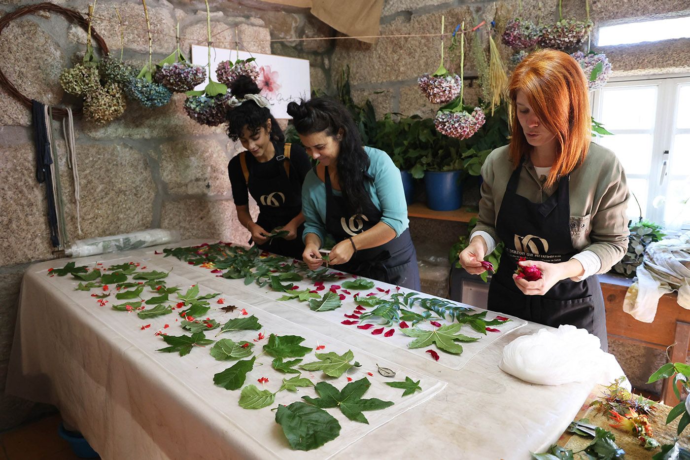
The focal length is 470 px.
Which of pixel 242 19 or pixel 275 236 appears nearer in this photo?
pixel 275 236

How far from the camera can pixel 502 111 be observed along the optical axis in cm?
271

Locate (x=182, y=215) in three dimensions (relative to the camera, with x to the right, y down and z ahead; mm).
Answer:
(-988, -90, 2838)

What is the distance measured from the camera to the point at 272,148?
2.42 m

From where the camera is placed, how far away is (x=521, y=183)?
1562 millimetres

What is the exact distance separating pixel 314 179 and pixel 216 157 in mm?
1092

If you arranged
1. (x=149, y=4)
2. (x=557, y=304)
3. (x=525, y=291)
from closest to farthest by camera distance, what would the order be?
(x=525, y=291), (x=557, y=304), (x=149, y=4)

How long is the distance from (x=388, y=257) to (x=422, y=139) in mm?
1129

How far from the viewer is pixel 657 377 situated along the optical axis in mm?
932

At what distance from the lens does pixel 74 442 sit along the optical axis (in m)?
1.98

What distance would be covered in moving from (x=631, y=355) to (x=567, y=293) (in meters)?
1.36

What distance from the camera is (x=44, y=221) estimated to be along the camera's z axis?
232 centimetres

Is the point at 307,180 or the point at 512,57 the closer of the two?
the point at 307,180

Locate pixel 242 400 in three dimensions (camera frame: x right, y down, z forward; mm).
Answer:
(-219, 364, 1001)

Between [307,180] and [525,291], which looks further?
[307,180]

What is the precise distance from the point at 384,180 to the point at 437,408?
1188 millimetres

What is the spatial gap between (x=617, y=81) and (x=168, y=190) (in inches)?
102

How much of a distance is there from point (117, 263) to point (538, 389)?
1.96 metres

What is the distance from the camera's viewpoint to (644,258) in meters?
2.24

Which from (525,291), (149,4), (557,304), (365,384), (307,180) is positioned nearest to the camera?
(365,384)

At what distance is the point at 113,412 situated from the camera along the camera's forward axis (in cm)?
135

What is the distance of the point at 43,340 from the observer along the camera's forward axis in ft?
6.45

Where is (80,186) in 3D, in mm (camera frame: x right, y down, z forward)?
(-1358, -222, 2398)
